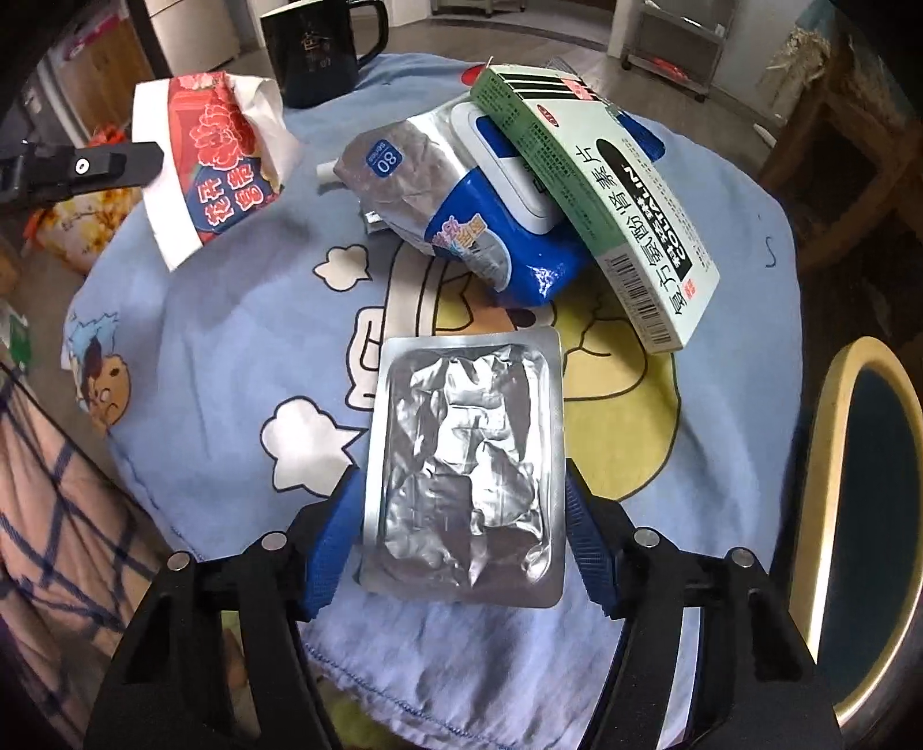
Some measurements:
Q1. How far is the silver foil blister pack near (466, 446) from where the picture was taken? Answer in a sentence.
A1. It's about 110 millimetres away.

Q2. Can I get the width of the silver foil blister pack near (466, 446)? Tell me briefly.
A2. 64 millimetres or so.

